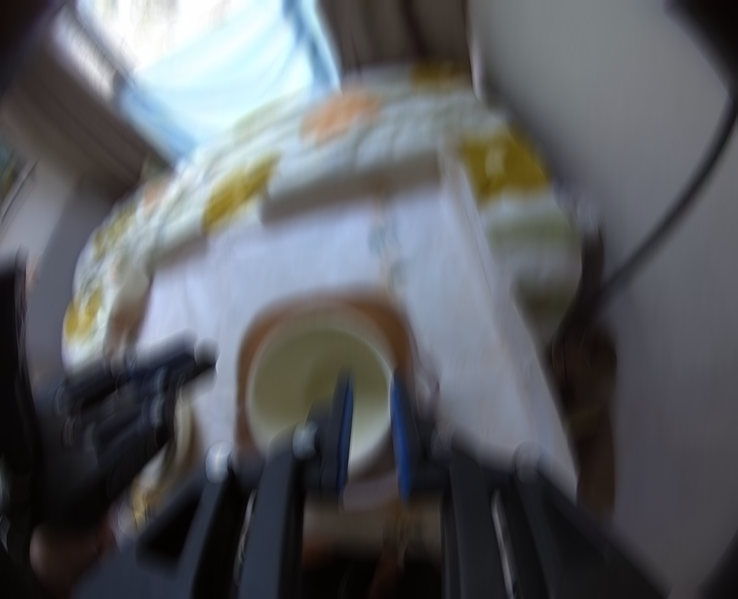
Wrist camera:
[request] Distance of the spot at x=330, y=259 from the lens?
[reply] Somewhere near 31.3cm.
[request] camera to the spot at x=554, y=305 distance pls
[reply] Roughly 46.2cm.
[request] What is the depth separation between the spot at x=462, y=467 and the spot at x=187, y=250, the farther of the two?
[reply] 34.2cm farther.
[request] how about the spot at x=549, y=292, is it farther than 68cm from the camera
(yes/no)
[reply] no
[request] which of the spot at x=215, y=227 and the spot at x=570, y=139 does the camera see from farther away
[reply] The spot at x=215, y=227 is further.
